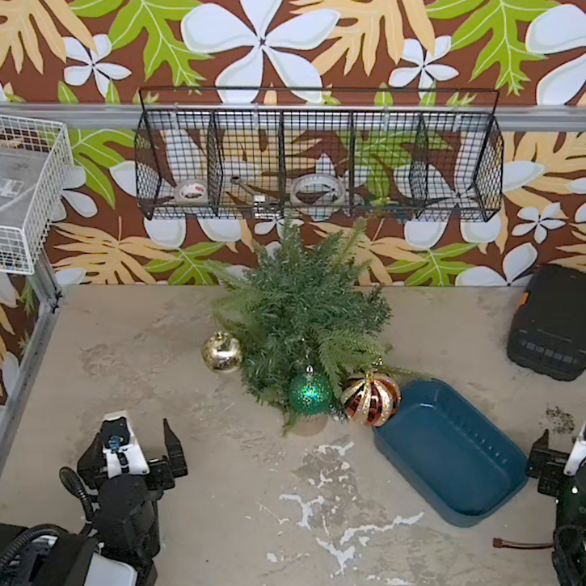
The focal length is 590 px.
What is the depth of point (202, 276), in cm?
124.6
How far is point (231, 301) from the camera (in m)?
0.736
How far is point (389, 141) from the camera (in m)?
0.970
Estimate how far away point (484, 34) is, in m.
0.867
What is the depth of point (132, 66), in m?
0.899
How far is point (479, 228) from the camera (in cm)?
115.7
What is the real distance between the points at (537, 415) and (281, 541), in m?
0.503
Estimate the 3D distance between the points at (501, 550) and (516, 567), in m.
0.033
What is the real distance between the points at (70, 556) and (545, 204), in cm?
99.9
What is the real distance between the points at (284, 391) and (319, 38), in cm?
52.7
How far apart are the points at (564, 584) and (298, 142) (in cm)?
75.0
